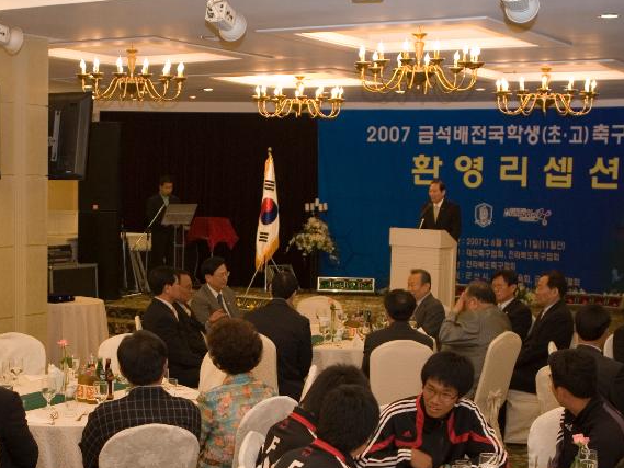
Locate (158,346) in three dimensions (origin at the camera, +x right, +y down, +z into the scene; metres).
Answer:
(-0.66, 0.48, 4.67)

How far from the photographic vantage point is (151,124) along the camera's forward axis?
1989cm

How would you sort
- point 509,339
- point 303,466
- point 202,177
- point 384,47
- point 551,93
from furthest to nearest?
1. point 202,177
2. point 551,93
3. point 384,47
4. point 509,339
5. point 303,466

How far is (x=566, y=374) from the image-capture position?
15.1 feet

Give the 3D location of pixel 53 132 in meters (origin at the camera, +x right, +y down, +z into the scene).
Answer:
(-2.41, -0.95, 10.22)

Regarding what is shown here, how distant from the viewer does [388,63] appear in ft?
39.0

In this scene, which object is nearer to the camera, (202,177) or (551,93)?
(551,93)

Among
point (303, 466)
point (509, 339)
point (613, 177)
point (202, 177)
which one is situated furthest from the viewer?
point (202, 177)

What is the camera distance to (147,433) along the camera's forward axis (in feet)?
14.5

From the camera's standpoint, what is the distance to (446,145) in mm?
17714

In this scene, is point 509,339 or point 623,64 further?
point 623,64

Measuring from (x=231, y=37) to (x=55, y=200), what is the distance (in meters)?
9.24

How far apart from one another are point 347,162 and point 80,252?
5.31 m

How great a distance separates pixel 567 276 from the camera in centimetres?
1687

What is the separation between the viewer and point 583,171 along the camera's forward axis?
16756 mm

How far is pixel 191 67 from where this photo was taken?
12688 millimetres

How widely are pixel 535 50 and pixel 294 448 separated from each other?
296 inches

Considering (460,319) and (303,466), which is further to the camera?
(460,319)

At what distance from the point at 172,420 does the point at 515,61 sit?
319 inches

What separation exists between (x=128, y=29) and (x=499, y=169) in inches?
376

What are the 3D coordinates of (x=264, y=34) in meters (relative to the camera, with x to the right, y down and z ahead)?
(-0.39, -1.62, 9.13)

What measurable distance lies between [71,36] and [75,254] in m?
5.92

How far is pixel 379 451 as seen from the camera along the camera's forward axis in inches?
183
